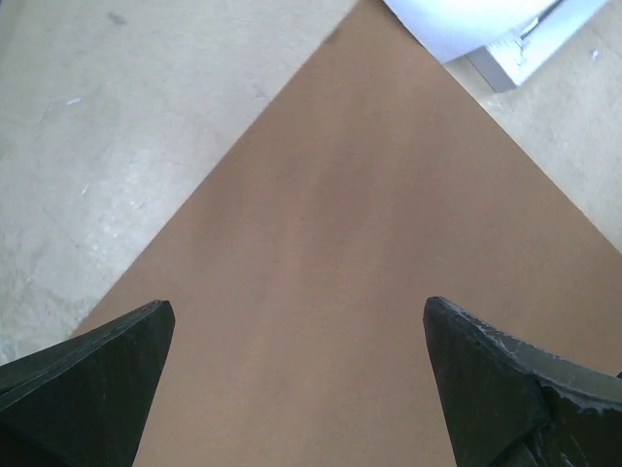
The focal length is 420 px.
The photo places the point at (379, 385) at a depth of 28.8 centimetres.
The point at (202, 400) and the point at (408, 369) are 14.3 centimetres apart.
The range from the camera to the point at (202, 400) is 28.3 centimetres.
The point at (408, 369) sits 28.7 centimetres from the camera.
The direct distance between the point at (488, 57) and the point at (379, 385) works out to 21.9 centimetres.
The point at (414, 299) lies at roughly 27.8 centimetres from the camera.
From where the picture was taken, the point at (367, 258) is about 27.1 centimetres away.
